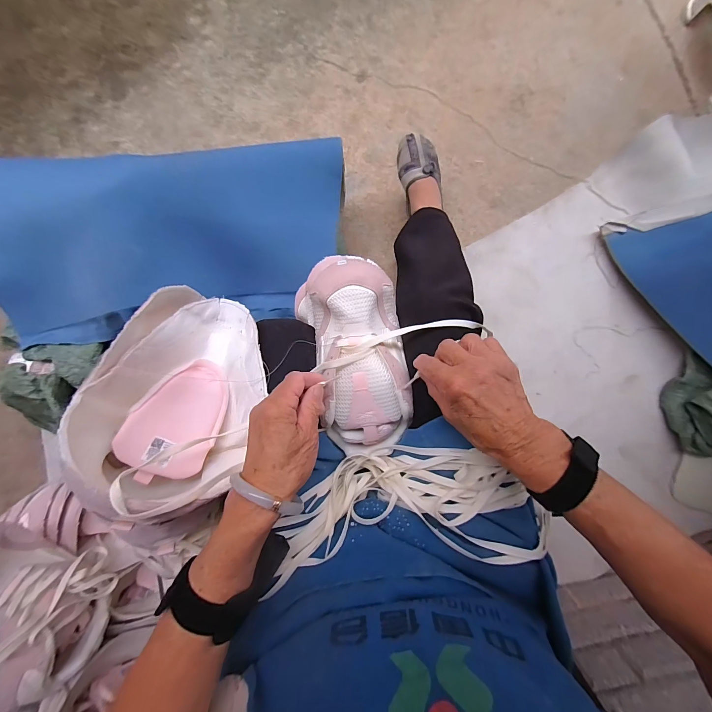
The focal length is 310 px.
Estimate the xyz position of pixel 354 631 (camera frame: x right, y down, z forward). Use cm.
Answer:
(-0.1, 21.9, 24.6)

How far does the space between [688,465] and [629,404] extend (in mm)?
164

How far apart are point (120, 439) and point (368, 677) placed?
0.293 metres

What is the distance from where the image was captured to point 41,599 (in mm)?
415

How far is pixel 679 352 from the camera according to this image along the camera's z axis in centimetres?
66.0

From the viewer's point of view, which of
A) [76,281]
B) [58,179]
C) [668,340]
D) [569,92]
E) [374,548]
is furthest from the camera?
[569,92]

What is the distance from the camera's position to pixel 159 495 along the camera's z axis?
319 mm

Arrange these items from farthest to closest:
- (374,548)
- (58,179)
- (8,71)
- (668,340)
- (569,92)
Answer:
(8,71), (569,92), (668,340), (58,179), (374,548)

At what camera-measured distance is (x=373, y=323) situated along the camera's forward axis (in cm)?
35.2

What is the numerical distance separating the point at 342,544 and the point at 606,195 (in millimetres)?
906

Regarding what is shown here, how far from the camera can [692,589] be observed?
0.206m

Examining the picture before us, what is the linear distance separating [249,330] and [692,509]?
949mm

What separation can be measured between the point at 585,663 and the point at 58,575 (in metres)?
0.829

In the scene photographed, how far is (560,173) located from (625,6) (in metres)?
0.449

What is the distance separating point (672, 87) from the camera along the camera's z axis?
2.395 feet

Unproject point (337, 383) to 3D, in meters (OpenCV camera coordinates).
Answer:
(-0.021, 0.031, 0.345)

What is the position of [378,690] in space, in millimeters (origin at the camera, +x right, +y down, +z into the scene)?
(15, 229, 211)

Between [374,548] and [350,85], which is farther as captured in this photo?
[350,85]

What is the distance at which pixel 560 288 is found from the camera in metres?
0.703

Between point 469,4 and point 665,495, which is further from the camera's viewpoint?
point 469,4

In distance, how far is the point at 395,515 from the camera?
33.6cm

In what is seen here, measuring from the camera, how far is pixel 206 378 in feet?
1.152

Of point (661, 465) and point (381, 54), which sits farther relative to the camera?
point (381, 54)
